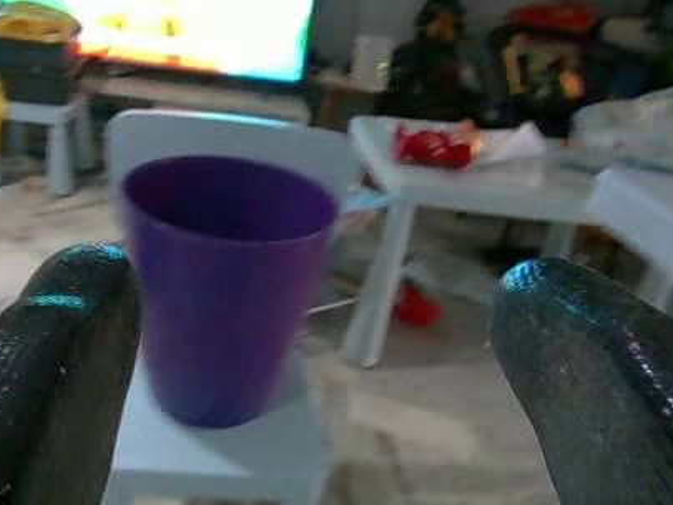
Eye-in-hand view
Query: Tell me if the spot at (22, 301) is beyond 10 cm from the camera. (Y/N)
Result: N.
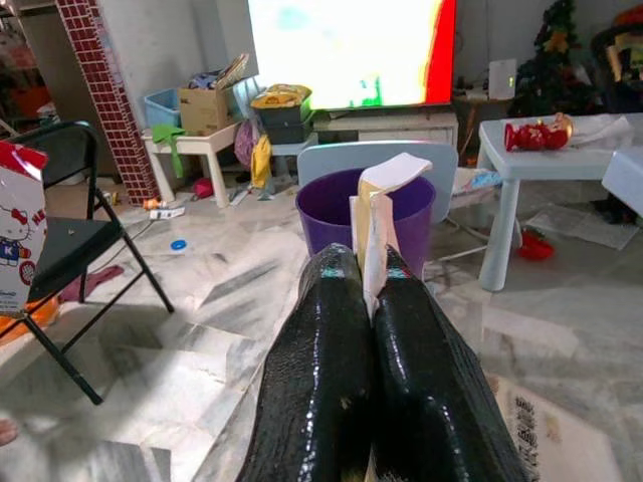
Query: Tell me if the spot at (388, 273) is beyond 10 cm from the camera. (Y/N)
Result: N.
